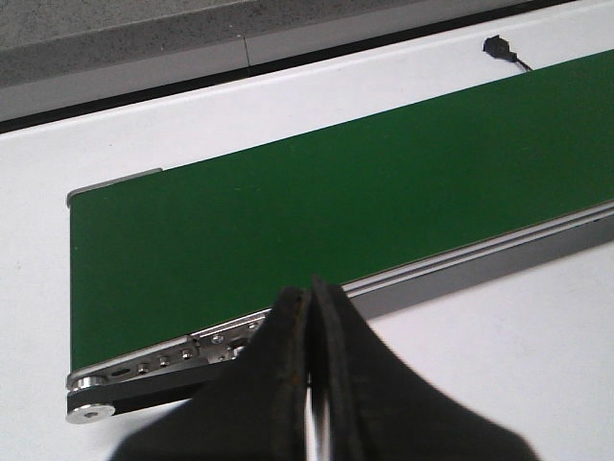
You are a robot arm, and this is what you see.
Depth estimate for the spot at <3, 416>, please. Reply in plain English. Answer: I'd estimate 0.350 m.
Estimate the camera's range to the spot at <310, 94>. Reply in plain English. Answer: 0.542 m or so.
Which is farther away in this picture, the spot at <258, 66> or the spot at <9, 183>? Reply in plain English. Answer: My answer is the spot at <258, 66>.
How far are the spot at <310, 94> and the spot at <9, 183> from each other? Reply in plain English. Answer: Roughly 0.333 m.
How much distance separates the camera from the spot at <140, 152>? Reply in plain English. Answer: Around 0.505 m.
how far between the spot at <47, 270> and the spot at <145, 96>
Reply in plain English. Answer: My estimate is 0.233 m.
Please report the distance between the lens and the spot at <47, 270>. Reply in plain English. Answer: I'd estimate 0.424 m.
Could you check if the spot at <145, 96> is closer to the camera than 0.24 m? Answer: No
